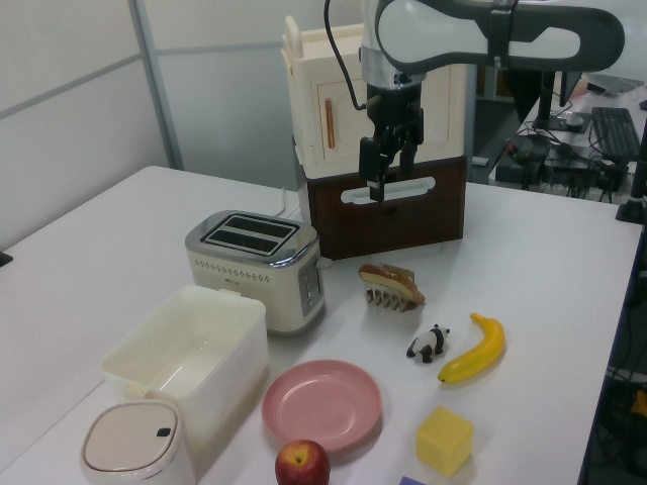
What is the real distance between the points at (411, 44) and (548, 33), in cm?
13.9
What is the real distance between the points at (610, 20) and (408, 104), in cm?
30.3
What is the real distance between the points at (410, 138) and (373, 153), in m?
0.094
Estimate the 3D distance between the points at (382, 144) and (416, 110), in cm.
6.5
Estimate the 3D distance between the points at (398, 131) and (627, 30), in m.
0.355
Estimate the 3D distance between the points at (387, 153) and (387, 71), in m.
0.125
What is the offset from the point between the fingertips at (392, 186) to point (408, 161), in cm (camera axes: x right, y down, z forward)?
2.6, -4.0, 1.2
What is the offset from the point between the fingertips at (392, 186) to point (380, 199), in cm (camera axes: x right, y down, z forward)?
-2.2, 2.3, -3.8
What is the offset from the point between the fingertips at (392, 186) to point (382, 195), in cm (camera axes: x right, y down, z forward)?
-2.0, 1.7, -4.4
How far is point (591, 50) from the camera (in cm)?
58.8
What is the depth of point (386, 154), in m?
0.887
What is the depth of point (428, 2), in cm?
64.3
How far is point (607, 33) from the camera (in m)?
0.577
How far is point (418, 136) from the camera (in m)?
0.945
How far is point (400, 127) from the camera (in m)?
0.885
